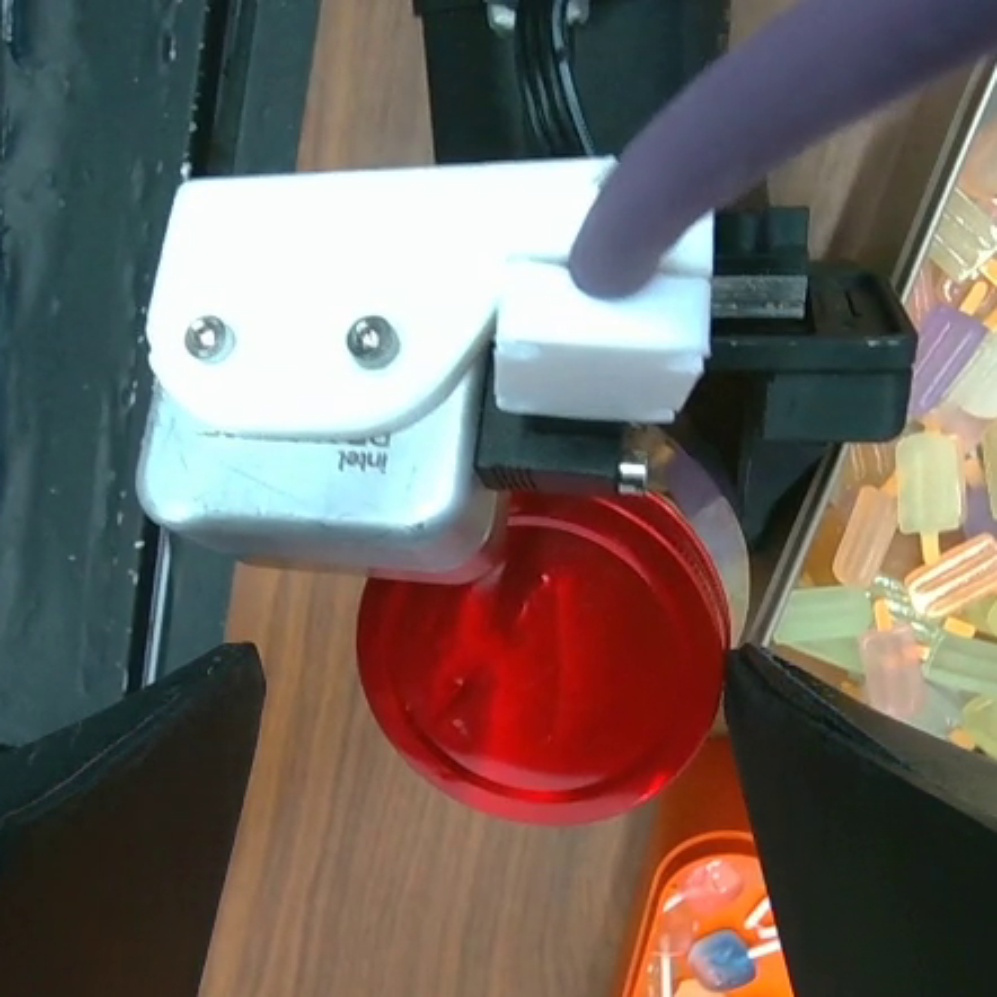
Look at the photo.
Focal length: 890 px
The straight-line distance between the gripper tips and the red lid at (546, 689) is 11mm.
